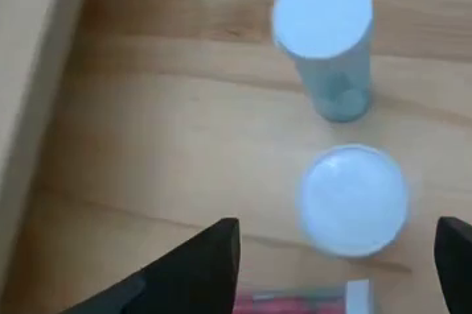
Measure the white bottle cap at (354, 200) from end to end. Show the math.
Physical span ≈ 2.6 cm
Opposite edges: (354, 145), (354, 256)
Span in the image = 256 - 145 = 111 px
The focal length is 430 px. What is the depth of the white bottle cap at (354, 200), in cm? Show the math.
Depth = focal length × physical span / span in the image = 430 × 2.6 / 111 = 10.1 cm
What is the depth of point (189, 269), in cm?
7.5
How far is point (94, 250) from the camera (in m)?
0.176
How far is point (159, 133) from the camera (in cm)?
18.1
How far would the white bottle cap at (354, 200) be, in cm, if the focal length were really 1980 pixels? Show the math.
Depth = focal length × physical span / span in the image = 1980 × 2.6 / 111 = 46.4 cm
